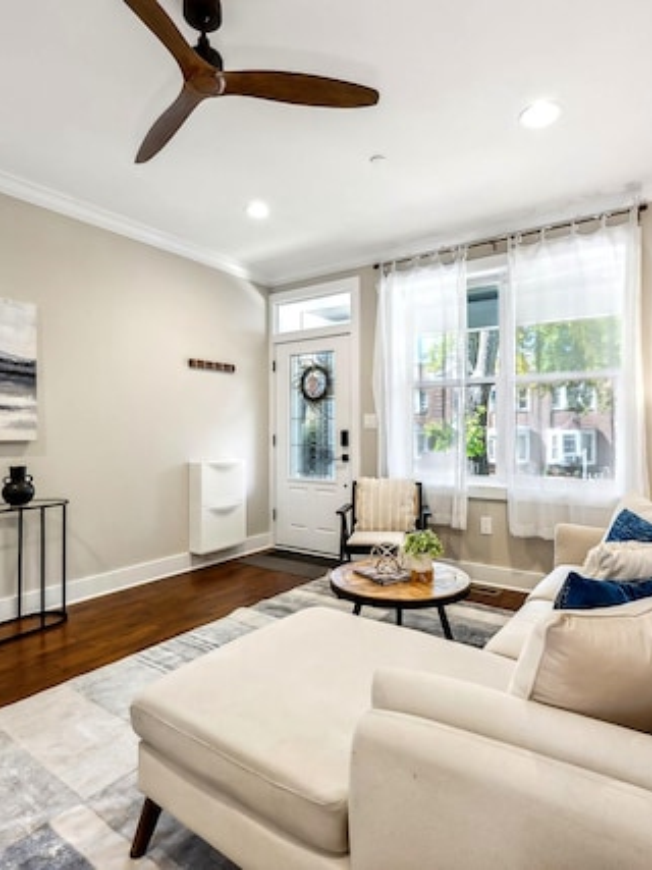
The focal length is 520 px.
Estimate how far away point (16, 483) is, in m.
3.01
